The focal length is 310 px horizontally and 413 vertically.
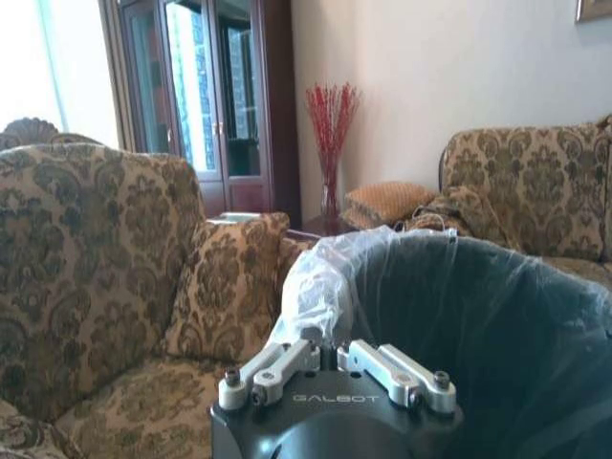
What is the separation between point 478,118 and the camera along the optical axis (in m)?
2.02

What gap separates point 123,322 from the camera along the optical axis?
1.01 meters

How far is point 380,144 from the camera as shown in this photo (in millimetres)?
2335

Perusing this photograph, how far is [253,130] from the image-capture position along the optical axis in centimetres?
239.4

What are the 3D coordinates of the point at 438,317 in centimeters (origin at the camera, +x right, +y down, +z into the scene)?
(11.2, 5.8, 26.9)

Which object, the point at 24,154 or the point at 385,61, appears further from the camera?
the point at 385,61

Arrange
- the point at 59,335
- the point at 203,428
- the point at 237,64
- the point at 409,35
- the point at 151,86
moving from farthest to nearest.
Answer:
the point at 151,86
the point at 237,64
the point at 409,35
the point at 59,335
the point at 203,428

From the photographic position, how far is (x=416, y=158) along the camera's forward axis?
2.23m

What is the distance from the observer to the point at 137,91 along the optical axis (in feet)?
9.61

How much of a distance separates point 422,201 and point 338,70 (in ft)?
3.52

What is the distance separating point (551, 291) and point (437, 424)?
18.7cm

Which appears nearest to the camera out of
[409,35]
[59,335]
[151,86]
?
[59,335]

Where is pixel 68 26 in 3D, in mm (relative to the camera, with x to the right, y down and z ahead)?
(-2125, -1339, 2727)

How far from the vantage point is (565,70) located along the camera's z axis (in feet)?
5.88

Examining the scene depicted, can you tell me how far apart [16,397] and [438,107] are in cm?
230.5

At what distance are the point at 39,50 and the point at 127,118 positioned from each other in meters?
0.70

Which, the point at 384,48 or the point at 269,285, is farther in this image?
the point at 384,48

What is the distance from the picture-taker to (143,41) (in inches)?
111.09

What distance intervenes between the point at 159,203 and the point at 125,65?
2322 millimetres

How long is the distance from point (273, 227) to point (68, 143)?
70.1 cm

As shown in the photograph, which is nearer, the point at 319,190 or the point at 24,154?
the point at 24,154

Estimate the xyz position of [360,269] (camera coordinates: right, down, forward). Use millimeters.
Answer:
(38, 22, 233)

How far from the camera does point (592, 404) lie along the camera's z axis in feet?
0.71
